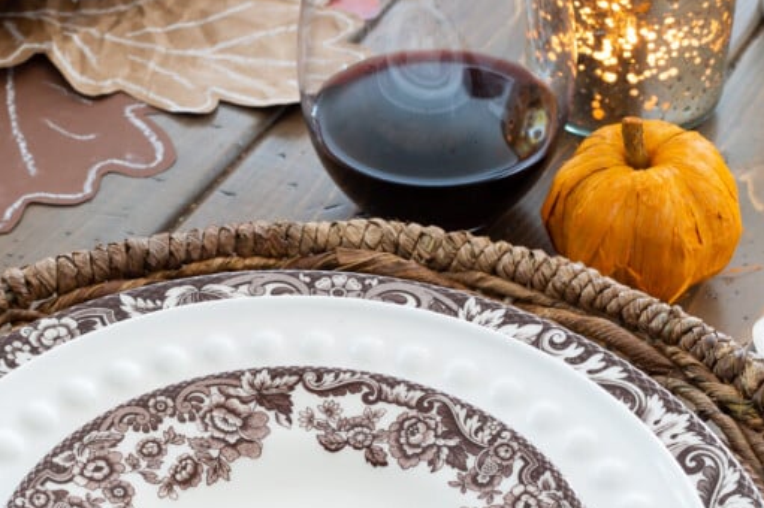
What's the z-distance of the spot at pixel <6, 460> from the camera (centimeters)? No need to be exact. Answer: 62cm
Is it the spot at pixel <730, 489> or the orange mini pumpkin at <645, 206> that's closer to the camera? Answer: The spot at pixel <730, 489>
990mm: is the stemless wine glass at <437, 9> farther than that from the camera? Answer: No
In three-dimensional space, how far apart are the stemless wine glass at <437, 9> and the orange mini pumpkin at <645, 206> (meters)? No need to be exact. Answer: 0.08m
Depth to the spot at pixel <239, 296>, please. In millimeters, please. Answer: 661mm
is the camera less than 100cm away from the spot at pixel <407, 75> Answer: Yes
